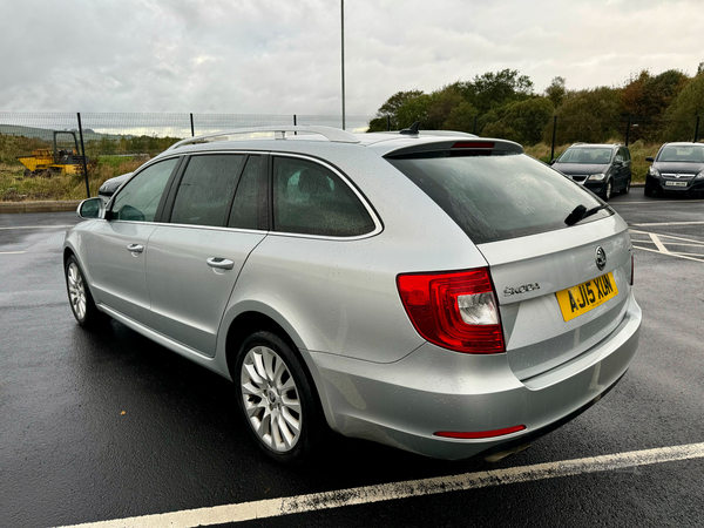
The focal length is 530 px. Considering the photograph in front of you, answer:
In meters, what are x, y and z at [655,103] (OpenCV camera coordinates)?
(29.12, -15.38, 50.41)

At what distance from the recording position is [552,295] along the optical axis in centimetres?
220

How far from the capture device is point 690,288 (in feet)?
19.9

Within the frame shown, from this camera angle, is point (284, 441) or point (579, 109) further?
point (579, 109)

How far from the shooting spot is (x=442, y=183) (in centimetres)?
236

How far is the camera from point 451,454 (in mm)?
2098

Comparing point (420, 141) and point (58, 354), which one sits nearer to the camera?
point (420, 141)

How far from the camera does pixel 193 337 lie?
3.22m

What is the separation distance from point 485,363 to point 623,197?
16181 mm

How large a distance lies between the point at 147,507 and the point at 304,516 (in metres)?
0.74

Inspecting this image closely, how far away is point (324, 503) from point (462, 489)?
0.67 m

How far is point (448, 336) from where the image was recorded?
1999 mm

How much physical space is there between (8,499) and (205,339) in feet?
3.91

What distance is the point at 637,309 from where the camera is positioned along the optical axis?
9.69 ft

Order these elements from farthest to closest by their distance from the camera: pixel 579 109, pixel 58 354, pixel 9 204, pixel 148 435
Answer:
pixel 579 109, pixel 9 204, pixel 58 354, pixel 148 435

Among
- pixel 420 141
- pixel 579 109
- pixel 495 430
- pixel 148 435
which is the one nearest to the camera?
pixel 495 430

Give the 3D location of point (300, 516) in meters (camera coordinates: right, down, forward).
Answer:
(-0.23, 1.14, 2.37)

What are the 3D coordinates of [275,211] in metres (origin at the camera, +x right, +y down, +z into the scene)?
(-0.40, -0.27, 2.75)

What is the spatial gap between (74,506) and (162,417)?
86 centimetres

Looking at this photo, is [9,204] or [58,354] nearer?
[58,354]

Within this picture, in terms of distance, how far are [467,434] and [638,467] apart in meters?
1.29

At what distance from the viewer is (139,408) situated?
134 inches

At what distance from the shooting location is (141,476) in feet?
8.79
